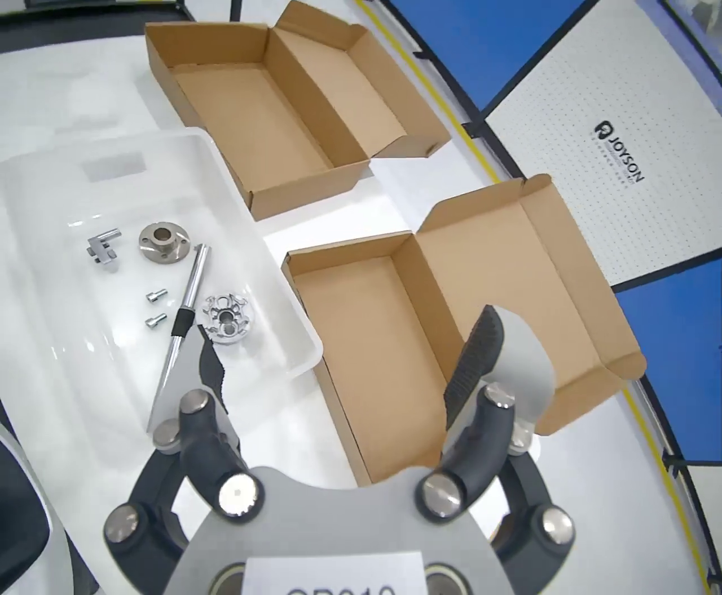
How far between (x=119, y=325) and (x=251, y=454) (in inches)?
8.19

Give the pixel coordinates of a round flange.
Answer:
[163,242]

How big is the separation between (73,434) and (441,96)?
222.2cm

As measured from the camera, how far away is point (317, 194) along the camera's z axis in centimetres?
43.3

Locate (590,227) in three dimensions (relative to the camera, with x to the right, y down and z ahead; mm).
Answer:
(1336, -368, 1424)

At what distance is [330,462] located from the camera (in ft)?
1.101

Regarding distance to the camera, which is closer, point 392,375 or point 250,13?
point 392,375

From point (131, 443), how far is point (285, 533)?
322mm

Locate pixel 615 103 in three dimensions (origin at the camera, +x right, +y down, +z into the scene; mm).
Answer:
(1253, -903, 1130)

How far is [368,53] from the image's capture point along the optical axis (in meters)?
0.570

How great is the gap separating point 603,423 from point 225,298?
175.6 cm

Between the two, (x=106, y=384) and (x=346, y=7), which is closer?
(x=106, y=384)

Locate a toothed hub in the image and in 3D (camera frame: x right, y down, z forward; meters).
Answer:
(228, 318), at (-0.154, 0.032, 0.334)

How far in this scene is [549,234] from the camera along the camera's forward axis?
430 mm

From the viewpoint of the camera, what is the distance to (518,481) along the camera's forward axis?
0.072m

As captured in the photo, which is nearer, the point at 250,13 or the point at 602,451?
the point at 602,451

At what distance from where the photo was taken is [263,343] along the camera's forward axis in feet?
1.147

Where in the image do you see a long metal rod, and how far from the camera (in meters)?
(188, 293), 0.327 meters

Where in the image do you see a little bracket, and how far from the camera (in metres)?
(103, 248), 0.298 metres

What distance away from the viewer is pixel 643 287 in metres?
1.395

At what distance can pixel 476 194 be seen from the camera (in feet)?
1.324
